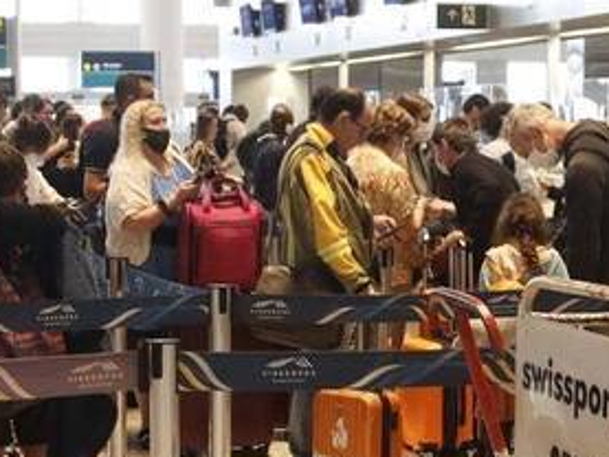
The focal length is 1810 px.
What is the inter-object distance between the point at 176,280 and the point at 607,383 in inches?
188

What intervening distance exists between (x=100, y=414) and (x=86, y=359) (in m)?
1.20

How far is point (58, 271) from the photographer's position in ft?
21.7

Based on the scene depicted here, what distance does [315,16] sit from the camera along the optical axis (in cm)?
2357

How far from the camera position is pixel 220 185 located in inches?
319

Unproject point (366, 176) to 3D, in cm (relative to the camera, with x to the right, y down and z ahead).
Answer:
(28, -24, 837)

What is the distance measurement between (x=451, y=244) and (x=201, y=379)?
11.5 ft

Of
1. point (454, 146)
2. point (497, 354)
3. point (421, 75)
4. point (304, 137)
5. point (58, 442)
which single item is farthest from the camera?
point (421, 75)

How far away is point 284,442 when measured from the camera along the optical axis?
903 cm

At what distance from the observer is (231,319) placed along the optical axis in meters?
7.32

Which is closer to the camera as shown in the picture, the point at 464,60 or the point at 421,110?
the point at 421,110

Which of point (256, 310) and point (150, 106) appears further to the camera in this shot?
point (150, 106)

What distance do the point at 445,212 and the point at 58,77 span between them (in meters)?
27.4

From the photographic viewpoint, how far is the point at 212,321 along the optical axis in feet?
22.0

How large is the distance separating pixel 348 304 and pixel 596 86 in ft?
27.9

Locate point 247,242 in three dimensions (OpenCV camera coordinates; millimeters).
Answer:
(-252, 63, 8090)

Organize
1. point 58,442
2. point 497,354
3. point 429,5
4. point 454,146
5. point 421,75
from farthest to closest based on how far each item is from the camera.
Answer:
point 421,75, point 429,5, point 454,146, point 58,442, point 497,354

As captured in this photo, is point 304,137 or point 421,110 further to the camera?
point 421,110

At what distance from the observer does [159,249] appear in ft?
30.0

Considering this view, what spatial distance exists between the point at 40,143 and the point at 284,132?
2.81 metres

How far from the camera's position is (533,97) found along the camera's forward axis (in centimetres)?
1753

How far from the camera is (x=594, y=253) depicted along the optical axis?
277 inches

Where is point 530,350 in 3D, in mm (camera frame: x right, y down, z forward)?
(510, 276, 4057)
